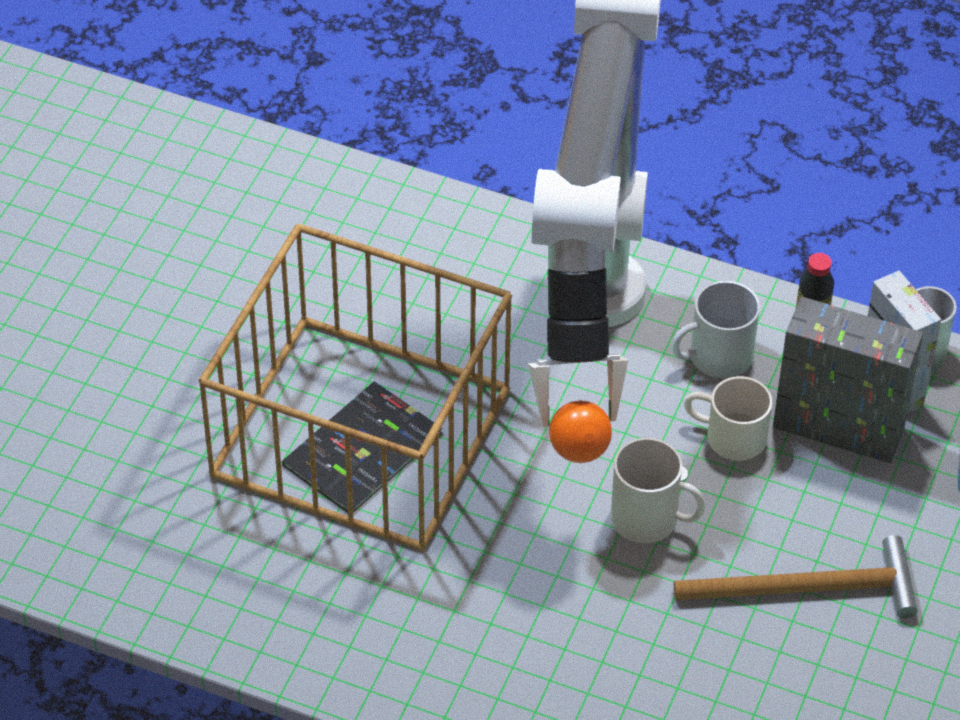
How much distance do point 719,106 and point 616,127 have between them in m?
1.869

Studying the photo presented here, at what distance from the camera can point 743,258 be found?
16.598ft

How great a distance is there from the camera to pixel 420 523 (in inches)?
141.68

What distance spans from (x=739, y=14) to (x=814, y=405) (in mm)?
1890

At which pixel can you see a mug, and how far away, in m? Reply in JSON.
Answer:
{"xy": [735, 417], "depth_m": 3.783}

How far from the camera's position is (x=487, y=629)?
3570 millimetres

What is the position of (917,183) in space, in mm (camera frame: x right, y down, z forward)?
(796, -321, 5178)

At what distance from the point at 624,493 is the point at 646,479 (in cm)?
10.1

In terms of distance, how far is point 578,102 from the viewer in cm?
345.5

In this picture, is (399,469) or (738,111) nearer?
(399,469)

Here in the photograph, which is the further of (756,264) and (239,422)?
(756,264)

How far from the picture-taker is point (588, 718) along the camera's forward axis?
3.488 m

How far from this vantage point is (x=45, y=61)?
4204 millimetres

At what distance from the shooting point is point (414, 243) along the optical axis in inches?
156.72

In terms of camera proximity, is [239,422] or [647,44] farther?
[647,44]

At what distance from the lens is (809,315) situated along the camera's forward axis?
3.641m

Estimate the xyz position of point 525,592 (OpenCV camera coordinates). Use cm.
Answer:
(5.8, 29.5, 360.6)

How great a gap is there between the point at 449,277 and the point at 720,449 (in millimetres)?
424
